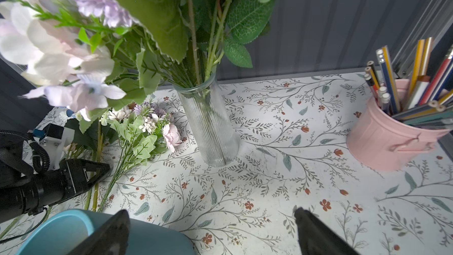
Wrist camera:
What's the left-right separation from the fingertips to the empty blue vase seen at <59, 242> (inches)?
5.5 to the left
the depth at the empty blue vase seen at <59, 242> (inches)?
6.0
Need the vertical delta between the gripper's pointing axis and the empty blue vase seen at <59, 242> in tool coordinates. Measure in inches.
2.7 down
